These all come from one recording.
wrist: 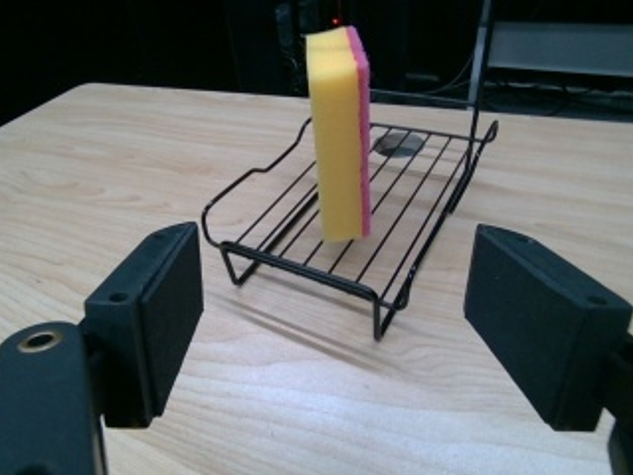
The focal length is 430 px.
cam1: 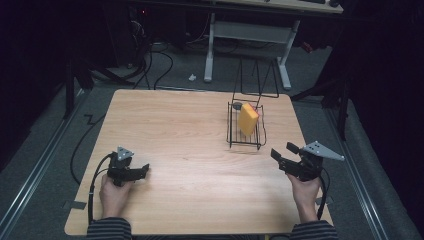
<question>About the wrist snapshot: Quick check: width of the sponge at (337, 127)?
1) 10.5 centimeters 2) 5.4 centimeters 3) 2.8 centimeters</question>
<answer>3)</answer>
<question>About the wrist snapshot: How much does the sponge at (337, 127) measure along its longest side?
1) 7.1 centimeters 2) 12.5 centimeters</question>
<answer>2)</answer>
